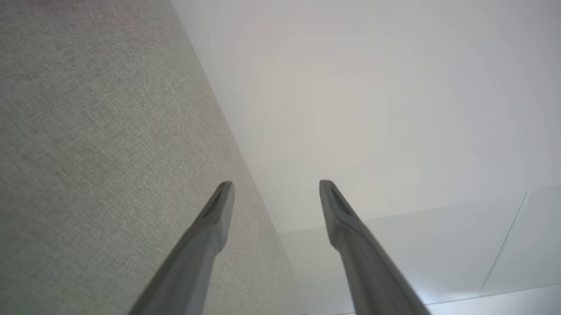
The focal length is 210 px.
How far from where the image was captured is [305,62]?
0.513 metres

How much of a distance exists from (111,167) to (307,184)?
0.622 m

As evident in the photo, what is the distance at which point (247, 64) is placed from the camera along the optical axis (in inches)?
20.39

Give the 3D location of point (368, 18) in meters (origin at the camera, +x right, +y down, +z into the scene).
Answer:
(0.190, -0.323, 0.459)

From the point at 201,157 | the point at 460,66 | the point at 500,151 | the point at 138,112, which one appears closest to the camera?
the point at 138,112

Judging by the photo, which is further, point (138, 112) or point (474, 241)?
point (474, 241)

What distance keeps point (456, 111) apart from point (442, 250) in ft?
2.227

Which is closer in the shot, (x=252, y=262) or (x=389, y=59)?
(x=252, y=262)

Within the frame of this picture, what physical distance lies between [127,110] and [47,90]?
2.24 inches

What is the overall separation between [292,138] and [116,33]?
0.484 meters

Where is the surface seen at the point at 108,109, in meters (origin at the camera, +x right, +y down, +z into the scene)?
(-0.134, -0.045, 0.163)

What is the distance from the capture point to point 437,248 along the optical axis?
0.921 metres

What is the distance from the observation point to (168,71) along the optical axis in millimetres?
252

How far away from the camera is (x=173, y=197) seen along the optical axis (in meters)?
0.209

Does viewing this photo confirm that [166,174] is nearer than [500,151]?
Yes

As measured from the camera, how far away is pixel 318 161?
680 mm

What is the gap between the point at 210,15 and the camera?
1.514 feet

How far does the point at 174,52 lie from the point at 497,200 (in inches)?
42.30

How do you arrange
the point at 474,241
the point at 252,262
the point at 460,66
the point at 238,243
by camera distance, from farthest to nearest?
1. the point at 474,241
2. the point at 460,66
3. the point at 252,262
4. the point at 238,243

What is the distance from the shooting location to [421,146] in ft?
2.093

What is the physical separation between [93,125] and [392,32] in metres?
0.571

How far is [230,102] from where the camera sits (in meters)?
0.574

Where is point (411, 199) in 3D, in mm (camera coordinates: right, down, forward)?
(464, 117, 761)
